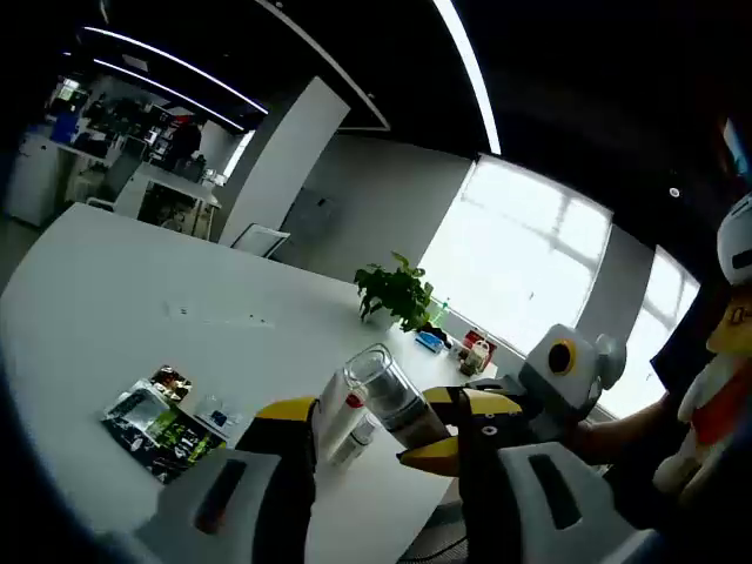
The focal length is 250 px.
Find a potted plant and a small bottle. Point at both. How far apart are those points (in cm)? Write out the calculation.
Potted plant: at (395, 294), depth: about 103.6 cm
Small bottle: at (358, 440), depth: about 28.2 cm
Difference in the image plane: about 18.2 cm
Depth difference = 103.6 - 28.2 = 75.4 cm
Straight-line distance = sqrt(difference in the image plane^2 + depth difference^2) = sqrt(18.2^2 + 75.4^2) = 77.6 cm
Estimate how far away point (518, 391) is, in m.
0.18
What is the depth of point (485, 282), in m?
2.35
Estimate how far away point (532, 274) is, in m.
2.11
